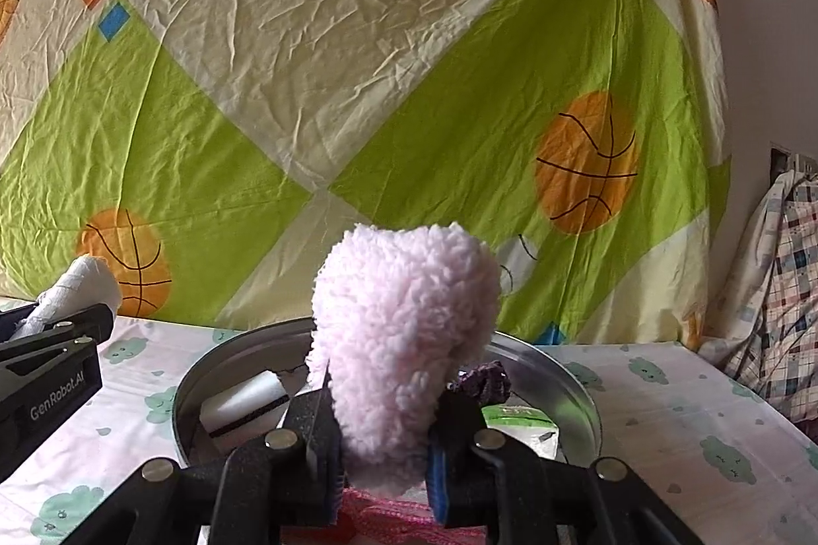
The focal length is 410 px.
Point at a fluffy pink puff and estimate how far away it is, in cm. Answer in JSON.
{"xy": [406, 307], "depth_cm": 9.3}
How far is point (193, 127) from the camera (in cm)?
37.7
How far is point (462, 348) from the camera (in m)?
0.098
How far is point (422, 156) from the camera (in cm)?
41.0
